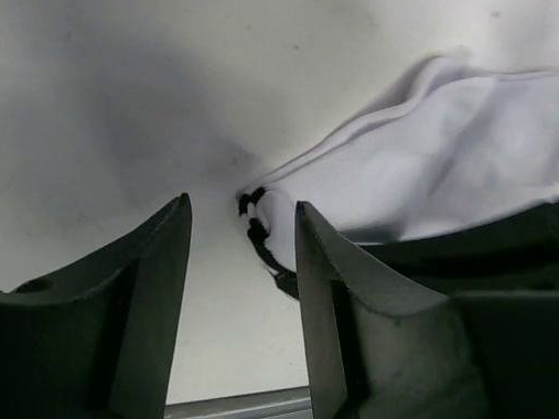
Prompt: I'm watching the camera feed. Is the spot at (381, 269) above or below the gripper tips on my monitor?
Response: below

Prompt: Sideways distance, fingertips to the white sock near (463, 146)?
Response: 12.6cm to the right

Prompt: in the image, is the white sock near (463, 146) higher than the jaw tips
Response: yes

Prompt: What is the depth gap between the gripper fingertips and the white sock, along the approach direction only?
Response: 8.9cm

